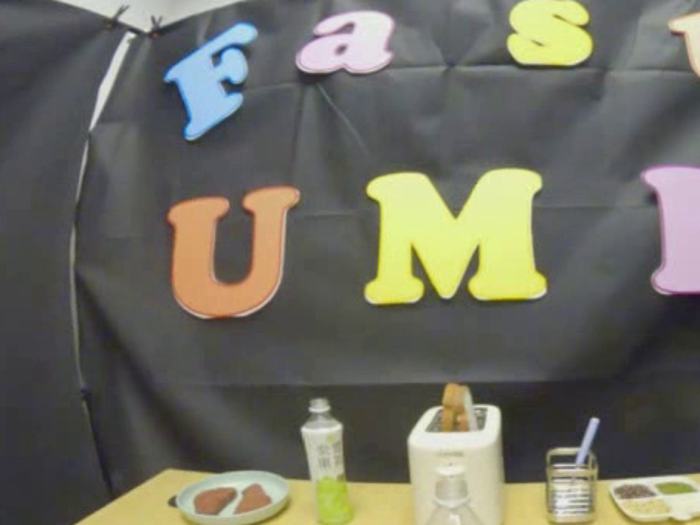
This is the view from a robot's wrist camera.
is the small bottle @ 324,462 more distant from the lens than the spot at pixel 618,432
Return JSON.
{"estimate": false}
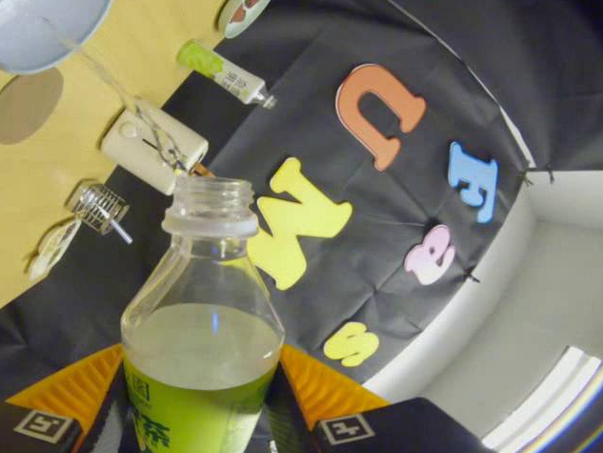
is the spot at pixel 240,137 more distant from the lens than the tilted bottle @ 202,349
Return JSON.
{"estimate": true}
